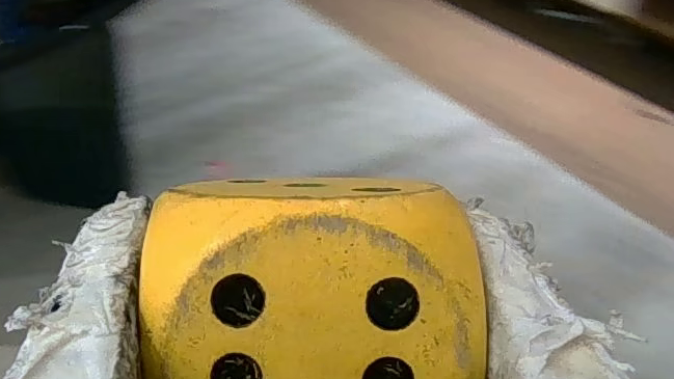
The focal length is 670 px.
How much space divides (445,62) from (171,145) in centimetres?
66.5

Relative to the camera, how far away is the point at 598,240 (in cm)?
111.7

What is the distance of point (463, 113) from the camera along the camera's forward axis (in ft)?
4.661

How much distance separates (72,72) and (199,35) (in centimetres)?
79.1

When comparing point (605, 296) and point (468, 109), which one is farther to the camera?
point (468, 109)

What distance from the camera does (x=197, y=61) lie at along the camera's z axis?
1617 mm

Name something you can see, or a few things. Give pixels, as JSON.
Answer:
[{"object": "yellow die", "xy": [311, 354]}]

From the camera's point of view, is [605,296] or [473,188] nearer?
[605,296]

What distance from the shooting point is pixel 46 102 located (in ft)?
3.324

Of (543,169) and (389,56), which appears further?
(389,56)

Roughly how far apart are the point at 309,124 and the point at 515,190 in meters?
0.427

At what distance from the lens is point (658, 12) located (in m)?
1.452

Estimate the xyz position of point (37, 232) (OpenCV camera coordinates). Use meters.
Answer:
(-0.529, 0.073, 1.114)

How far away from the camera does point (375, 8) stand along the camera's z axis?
1.843m

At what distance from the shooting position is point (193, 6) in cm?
187.4

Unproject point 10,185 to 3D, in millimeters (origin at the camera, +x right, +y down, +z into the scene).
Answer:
(-628, -10, 1215)

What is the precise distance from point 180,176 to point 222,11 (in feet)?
2.476

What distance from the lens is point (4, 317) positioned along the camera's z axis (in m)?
0.951
